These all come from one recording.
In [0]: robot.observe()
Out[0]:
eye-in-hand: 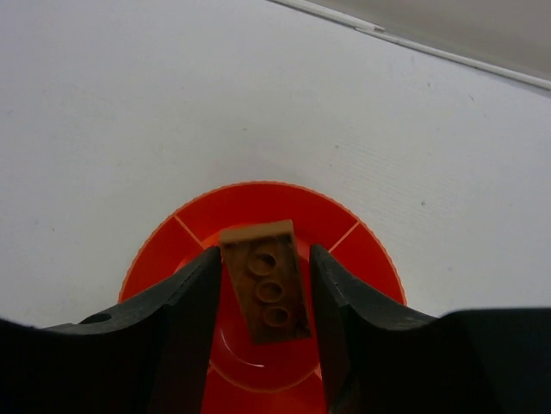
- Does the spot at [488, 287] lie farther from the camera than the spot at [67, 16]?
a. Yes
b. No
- b.
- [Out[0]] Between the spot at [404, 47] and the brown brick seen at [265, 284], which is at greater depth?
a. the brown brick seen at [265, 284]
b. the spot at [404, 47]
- b.
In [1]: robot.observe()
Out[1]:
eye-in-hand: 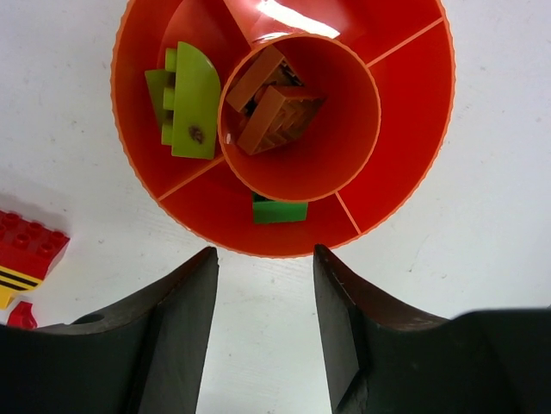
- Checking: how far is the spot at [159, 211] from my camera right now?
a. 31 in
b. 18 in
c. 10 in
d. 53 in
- c.
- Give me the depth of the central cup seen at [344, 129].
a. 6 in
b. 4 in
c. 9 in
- a.
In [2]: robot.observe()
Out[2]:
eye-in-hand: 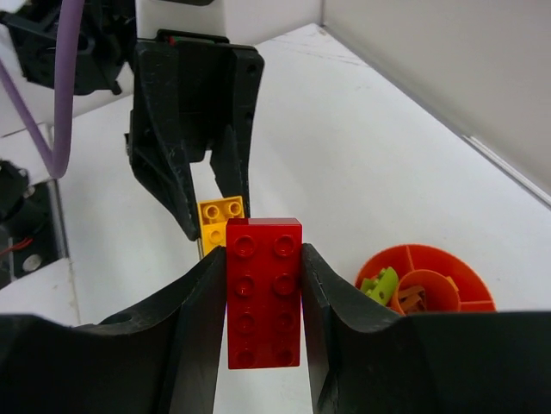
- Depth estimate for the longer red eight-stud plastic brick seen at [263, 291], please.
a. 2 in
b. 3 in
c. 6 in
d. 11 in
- c.
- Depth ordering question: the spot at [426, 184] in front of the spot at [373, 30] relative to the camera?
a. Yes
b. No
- a.
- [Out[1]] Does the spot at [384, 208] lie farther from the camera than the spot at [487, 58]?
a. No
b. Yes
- a.
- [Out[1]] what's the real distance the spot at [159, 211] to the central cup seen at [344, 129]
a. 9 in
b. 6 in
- b.
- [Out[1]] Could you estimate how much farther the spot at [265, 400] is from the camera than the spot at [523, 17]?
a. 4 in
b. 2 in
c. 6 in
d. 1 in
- c.
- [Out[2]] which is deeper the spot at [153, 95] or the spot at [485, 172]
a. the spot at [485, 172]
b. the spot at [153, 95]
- a.
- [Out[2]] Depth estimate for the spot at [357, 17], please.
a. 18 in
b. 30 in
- b.
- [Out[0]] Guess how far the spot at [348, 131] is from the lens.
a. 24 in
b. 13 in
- b.
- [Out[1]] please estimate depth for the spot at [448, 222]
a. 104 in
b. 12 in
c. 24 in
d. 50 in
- b.
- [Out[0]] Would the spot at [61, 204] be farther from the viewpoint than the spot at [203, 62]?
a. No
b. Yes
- a.
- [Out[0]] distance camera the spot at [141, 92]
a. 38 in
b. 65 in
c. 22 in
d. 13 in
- d.
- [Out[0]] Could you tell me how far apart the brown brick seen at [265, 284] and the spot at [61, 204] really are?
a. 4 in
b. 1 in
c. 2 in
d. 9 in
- d.
